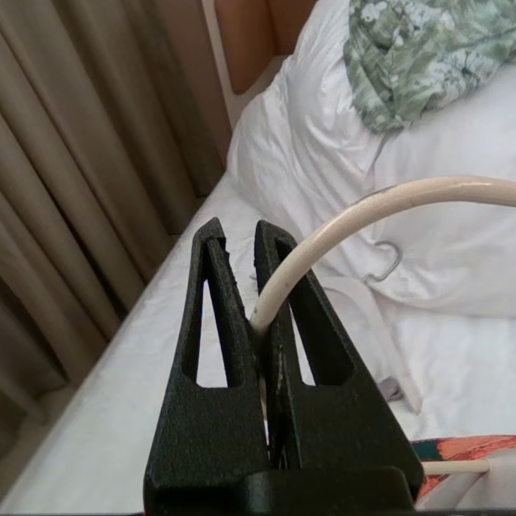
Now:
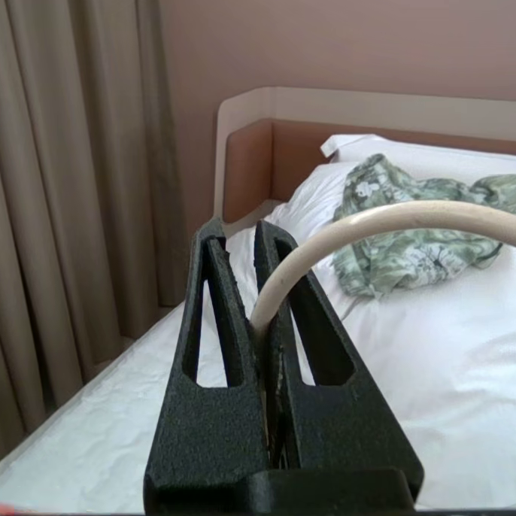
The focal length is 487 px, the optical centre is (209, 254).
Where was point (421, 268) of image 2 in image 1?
[448, 82]
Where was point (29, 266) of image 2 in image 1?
[60, 194]
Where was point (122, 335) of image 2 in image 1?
[169, 234]
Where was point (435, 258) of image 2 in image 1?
[463, 66]
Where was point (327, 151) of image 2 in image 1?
out of view
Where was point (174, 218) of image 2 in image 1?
[185, 105]
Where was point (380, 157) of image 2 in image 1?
out of view
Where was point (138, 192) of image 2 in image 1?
[142, 89]
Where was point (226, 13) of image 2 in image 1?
out of view
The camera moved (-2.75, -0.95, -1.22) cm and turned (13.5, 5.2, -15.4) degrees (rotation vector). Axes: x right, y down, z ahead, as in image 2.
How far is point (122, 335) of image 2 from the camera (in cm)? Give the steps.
Match in image 1: (169, 234)
Lens distortion: small
Without the rotation = (169, 234) rotated by (-13.5, -5.2, 15.4) degrees = (115, 333)
Disparity in x = 115 - 122 = -7 px, too small to triangulate
Depth ≈ 216.9 cm
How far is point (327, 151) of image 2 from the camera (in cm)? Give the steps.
Match in image 1: out of view, so can't triangulate
Depth ≈ 156.3 cm
